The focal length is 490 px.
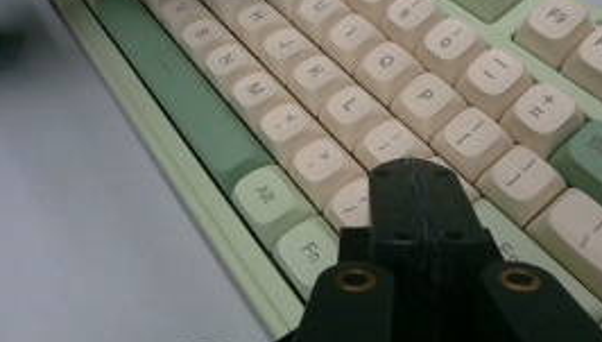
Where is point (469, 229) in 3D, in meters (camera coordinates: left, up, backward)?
(-0.026, -0.009, -0.073)

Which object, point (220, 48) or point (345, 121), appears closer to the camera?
point (345, 121)

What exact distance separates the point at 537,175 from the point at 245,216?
0.082 m

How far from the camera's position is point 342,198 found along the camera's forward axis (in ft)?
0.454

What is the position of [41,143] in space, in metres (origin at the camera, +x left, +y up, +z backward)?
(0.107, 0.011, -0.221)

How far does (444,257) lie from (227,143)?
101mm

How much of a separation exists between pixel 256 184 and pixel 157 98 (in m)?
0.057

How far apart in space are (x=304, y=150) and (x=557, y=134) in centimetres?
7.3

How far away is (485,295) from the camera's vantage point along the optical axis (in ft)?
0.204

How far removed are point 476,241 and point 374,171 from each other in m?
0.036

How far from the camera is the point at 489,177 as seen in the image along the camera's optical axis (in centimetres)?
13.1

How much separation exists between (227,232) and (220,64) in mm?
66

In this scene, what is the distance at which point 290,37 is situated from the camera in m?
0.177

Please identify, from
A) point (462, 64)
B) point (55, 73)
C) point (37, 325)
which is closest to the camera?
point (462, 64)

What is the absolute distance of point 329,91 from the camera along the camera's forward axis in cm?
16.1

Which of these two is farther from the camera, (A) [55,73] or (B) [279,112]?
(A) [55,73]

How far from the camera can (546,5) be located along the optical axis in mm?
146

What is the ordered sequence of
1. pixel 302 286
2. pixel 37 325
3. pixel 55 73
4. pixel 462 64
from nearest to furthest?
pixel 302 286 → pixel 462 64 → pixel 37 325 → pixel 55 73

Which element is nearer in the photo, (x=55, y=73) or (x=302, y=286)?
(x=302, y=286)

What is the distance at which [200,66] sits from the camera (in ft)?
0.606

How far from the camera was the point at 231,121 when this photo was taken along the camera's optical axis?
0.544ft

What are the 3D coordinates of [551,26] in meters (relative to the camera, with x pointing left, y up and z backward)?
(-0.077, 0.045, -0.143)

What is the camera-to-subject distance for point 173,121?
17.5 cm
